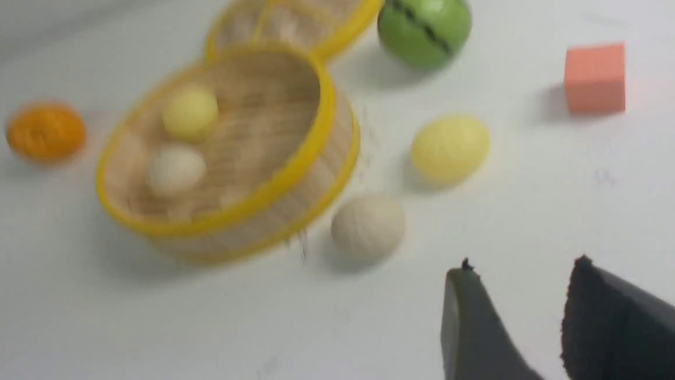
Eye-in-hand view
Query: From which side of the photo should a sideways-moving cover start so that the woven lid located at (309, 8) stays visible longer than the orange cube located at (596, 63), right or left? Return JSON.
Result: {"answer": "right"}
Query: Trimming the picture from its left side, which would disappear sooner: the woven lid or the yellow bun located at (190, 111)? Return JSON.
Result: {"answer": "the yellow bun"}
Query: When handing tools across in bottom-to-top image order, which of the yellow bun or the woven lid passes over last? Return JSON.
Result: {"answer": "the woven lid"}
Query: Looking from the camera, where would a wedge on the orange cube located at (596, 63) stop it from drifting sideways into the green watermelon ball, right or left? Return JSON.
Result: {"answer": "left"}
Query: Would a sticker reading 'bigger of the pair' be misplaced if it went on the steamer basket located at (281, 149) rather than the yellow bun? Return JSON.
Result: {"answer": "no"}
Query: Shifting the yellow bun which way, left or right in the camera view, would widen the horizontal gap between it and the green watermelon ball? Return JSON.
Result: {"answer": "left"}
